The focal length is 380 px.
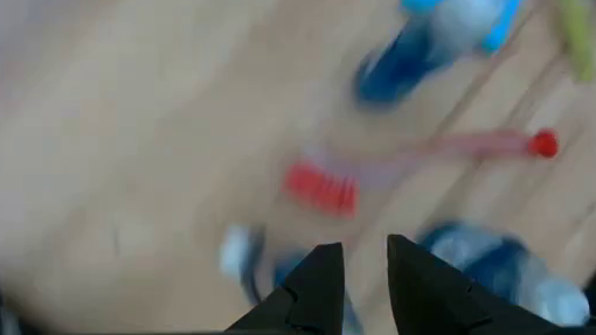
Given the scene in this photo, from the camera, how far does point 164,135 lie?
33.0cm

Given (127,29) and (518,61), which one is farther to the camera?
(518,61)

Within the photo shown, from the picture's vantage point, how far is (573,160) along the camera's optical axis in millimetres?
370

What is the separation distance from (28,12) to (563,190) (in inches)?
20.15

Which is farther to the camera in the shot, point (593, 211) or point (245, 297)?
point (593, 211)

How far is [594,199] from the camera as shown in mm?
372

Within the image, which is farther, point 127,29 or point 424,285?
point 127,29

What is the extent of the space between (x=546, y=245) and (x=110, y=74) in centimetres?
44.0

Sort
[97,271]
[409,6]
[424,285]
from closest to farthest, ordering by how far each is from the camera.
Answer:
[424,285] < [97,271] < [409,6]

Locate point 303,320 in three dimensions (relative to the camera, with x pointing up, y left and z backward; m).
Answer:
(-0.025, -0.001, -0.060)

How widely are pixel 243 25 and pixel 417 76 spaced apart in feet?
0.531

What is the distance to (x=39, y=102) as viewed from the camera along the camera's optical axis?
320 mm

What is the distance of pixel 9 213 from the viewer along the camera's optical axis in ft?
1.041

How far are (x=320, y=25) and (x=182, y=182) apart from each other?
7.29 inches

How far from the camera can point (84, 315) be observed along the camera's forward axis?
0.322 m

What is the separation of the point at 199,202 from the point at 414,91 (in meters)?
0.221

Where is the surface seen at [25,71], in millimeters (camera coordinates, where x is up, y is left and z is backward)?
(76, 217, -319)

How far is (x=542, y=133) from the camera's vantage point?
1.174 feet

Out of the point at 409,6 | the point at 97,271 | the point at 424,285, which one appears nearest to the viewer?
the point at 424,285

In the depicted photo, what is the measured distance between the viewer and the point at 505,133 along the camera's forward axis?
362 millimetres

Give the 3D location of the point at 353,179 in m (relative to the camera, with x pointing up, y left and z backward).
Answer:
(-0.011, -0.051, -0.345)

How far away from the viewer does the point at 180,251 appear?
0.330 meters

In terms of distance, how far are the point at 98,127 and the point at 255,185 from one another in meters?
0.136
